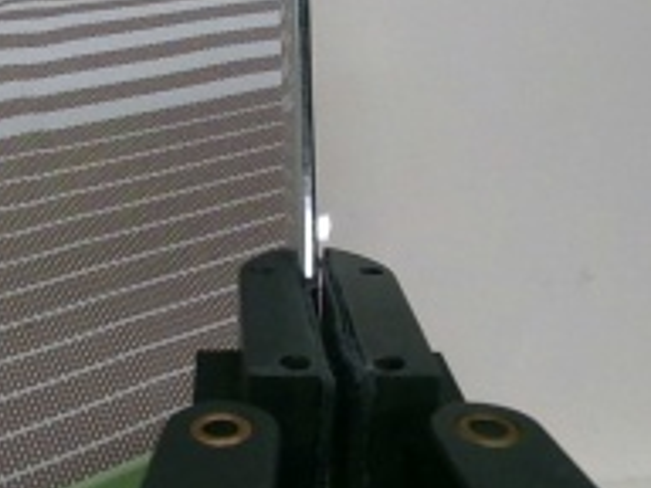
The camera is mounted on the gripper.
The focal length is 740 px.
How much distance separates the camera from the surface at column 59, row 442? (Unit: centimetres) It's 20.7 cm away.
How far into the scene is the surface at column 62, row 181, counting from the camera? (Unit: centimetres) Roughly 27.7 cm from the viewpoint.
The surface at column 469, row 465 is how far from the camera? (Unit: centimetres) Looks like 6.8 cm.
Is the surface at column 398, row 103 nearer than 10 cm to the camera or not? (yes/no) No
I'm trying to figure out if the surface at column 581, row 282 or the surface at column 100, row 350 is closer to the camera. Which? The nearer one is the surface at column 581, row 282.
